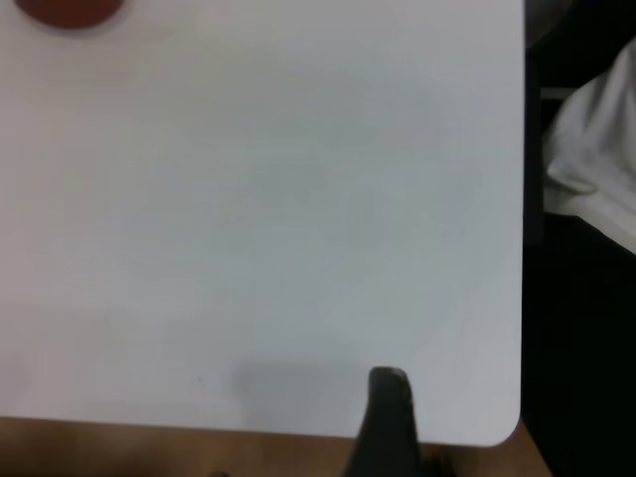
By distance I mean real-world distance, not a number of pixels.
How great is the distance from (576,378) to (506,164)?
0.871 feet

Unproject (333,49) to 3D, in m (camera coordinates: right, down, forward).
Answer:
(0.017, -0.161, 0.502)

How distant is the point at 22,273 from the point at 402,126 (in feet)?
1.016

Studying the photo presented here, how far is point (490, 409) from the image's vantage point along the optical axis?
47.2 centimetres

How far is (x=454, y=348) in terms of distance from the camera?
1.556 ft

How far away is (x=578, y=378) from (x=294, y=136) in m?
0.399

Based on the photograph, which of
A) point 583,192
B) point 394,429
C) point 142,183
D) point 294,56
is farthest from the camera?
point 583,192

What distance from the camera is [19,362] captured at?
1.353 feet

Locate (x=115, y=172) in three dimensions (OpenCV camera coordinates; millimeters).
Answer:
(-145, -53, 448)

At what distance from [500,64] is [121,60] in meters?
0.316

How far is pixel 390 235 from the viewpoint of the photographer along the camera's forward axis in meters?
0.481

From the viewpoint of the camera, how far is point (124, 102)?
45.9 centimetres

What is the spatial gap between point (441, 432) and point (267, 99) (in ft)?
0.957

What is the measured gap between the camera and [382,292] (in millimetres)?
471

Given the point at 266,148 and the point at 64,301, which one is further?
the point at 266,148

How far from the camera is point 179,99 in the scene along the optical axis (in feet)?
1.535

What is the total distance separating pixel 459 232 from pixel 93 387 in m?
0.300

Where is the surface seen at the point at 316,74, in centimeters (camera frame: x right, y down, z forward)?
(0.3, -13.9, 49.5)

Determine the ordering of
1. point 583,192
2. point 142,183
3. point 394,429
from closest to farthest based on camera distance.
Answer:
1. point 394,429
2. point 142,183
3. point 583,192

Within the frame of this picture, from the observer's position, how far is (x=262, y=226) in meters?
0.462

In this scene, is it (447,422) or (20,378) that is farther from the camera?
(447,422)

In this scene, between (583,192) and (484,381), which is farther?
(583,192)

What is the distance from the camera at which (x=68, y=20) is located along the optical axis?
0.456 m
